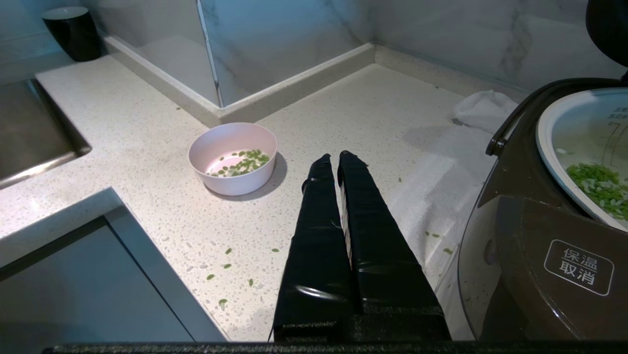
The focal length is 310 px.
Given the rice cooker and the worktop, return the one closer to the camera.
The rice cooker
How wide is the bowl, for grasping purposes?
11.6 cm
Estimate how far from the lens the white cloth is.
50.8 cm
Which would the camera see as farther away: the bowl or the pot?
The bowl
